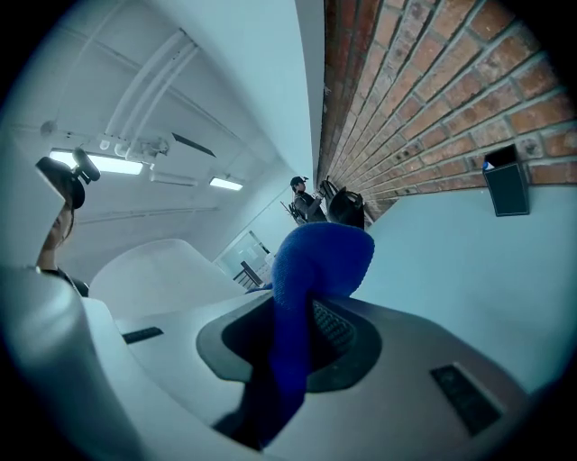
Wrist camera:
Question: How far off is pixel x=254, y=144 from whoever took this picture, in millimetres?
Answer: around 3031 mm

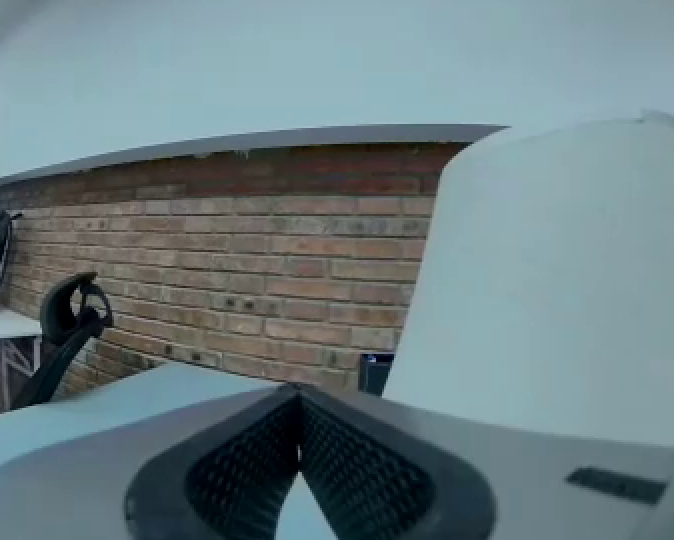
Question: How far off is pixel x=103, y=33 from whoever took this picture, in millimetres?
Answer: around 880 mm

